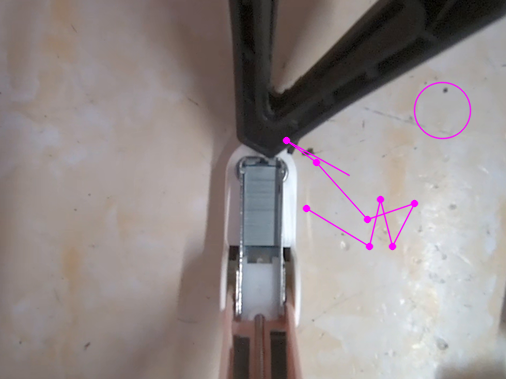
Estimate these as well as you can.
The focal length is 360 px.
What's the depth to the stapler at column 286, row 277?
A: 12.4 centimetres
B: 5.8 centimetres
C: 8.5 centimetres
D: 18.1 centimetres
A
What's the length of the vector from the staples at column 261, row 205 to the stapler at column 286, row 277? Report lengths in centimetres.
2.5 centimetres.
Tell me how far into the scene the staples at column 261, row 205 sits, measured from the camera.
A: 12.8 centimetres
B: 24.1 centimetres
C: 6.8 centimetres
A
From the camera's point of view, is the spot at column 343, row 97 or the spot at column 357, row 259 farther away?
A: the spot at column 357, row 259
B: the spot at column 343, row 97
A
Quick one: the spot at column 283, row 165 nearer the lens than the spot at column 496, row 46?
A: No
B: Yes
B
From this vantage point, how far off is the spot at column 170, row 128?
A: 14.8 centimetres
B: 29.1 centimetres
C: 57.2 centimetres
A
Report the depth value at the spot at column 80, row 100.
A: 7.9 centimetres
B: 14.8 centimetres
B
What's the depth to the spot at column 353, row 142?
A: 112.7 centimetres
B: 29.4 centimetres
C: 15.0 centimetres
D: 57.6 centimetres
C
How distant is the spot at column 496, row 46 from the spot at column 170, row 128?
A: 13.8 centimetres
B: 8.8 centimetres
A
